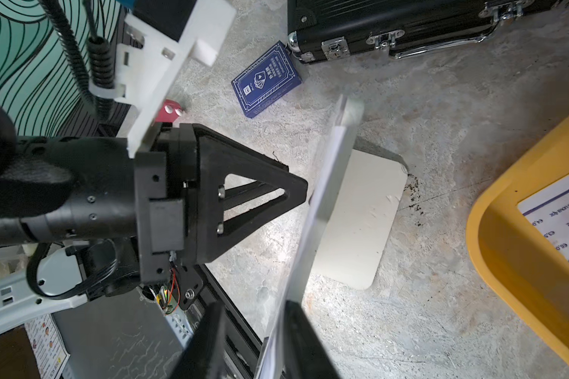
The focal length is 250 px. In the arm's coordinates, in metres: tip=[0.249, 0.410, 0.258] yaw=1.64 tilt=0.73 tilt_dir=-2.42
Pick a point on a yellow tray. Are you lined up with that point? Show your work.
Yellow tray: pixel (519, 263)
Where the gripper would land if lowered straight down: (249, 317)
Offset right in the image ≈ 0.152 m
Offset up in the image ≈ -0.013 m (measured parallel to the ground, though from here the point appears above the landing spot)
Image right, in the arm's axes = (cos(yaw), sin(yaw)) = (cos(1.64), sin(1.64)) = (-0.069, 0.998)
Image up, in the arm's axes = (-sin(yaw), cos(yaw)) = (-0.998, -0.069)
Move = offset right × image right + offset up × image up = 0.152 × (-0.069, 0.998) + (-0.013) × (-0.998, -0.069) = (0.002, 0.153) m
Target = tip + move = (0.249, 0.410) + (0.002, 0.153) = (0.251, 0.563) m
Distance to move = √(0.002² + 0.153²) = 0.153 m
Lined up (within 0.02 m)? 0.153 ≥ 0.02, so no
